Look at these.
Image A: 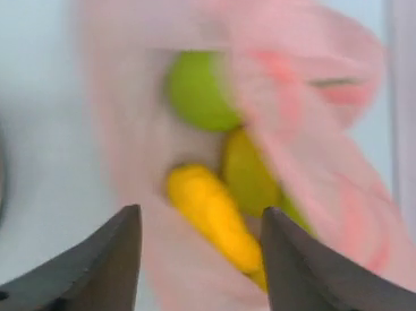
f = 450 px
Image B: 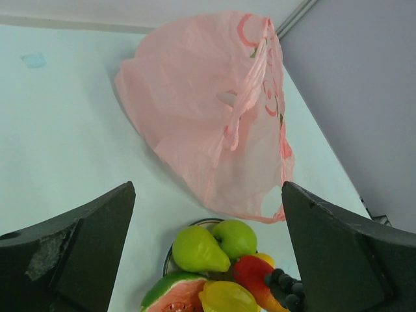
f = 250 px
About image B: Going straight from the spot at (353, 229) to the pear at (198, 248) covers 0.316 m.
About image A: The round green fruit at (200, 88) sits 0.378 m from the camera.
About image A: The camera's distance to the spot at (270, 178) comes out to 0.404 m.
